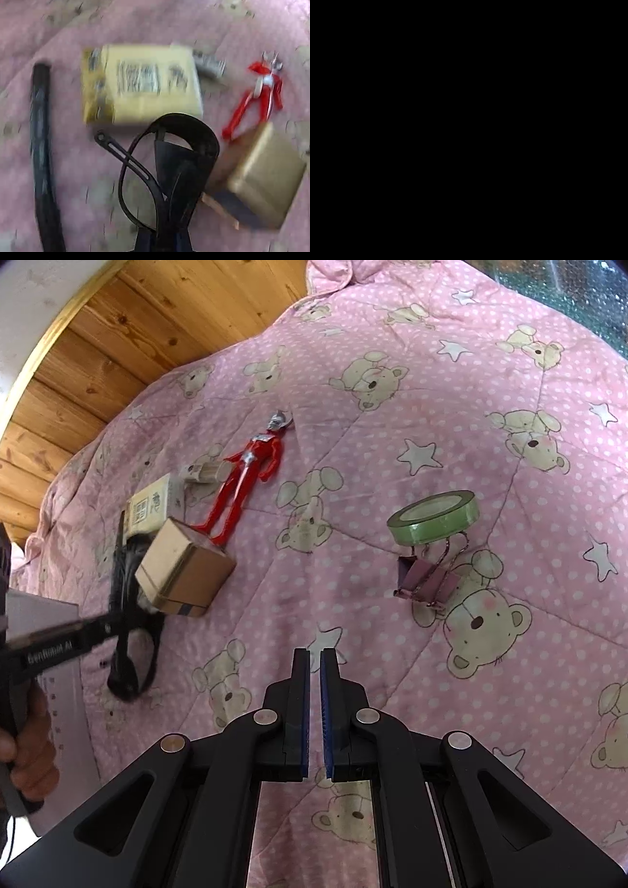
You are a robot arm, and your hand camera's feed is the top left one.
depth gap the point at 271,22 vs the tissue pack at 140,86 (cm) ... 9.6
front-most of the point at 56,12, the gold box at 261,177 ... gold box at 261,177
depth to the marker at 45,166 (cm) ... 13.3
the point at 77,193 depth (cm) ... 13.9
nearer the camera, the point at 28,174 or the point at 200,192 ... point at 200,192
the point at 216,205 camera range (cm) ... 13.1
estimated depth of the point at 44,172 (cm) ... 13.2
